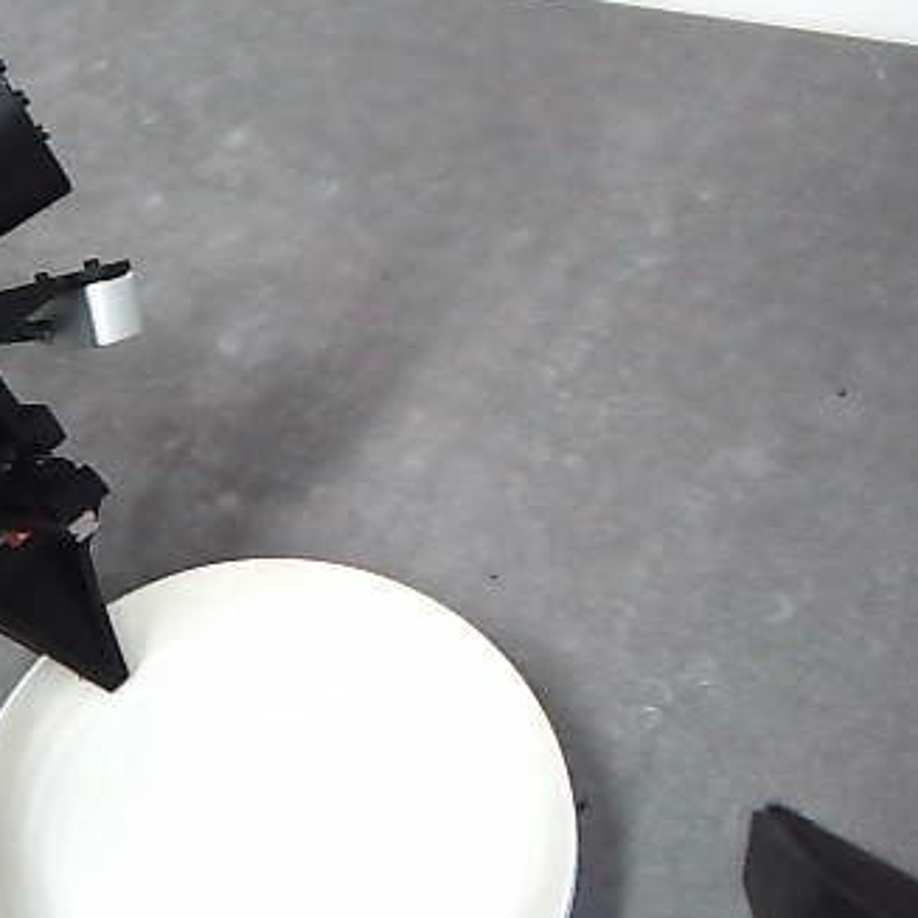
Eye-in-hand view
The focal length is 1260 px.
Question: Is the thin blue plate near <273, 846> at a distance of less than 8 inches from the tips of the gripper fingers?
Answer: no

